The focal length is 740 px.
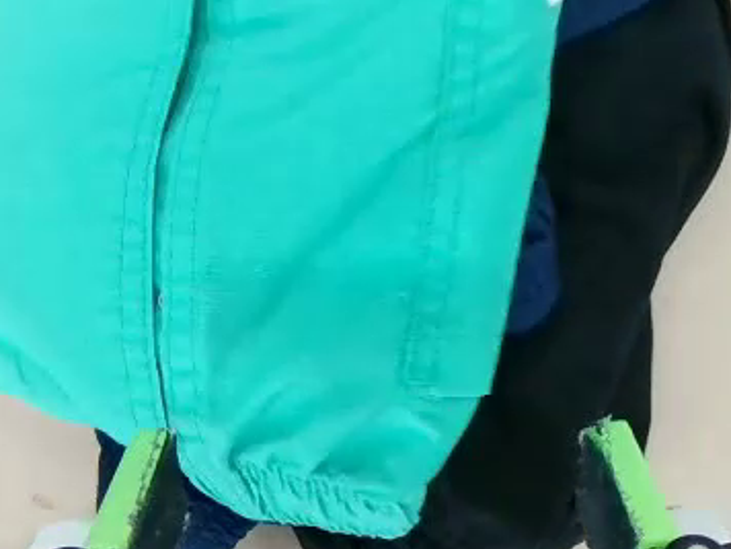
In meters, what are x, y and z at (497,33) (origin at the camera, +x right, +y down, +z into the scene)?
(0.034, -0.062, 0.183)

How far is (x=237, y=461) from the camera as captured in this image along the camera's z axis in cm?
19.6

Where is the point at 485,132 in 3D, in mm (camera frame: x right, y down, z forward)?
(31, -36, 188)

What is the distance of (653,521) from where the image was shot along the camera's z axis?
0.100 meters

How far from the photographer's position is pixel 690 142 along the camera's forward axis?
0.276 meters

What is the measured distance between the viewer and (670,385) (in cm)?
31.0

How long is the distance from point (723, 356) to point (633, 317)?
0.204 ft

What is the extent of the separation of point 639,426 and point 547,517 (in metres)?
0.058

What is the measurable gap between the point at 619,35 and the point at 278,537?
0.856 ft

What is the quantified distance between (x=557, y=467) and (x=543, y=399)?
0.027m

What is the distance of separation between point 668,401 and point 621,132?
12.3 centimetres

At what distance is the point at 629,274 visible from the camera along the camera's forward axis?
0.920 feet

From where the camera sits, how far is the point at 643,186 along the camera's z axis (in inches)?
10.90

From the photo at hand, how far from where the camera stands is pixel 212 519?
0.871 feet

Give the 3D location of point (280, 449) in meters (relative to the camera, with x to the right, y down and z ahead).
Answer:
(-0.022, 0.047, 0.194)

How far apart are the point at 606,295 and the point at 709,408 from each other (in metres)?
0.086

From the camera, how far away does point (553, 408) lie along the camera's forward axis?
0.911ft

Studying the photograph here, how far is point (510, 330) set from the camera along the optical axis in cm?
25.2
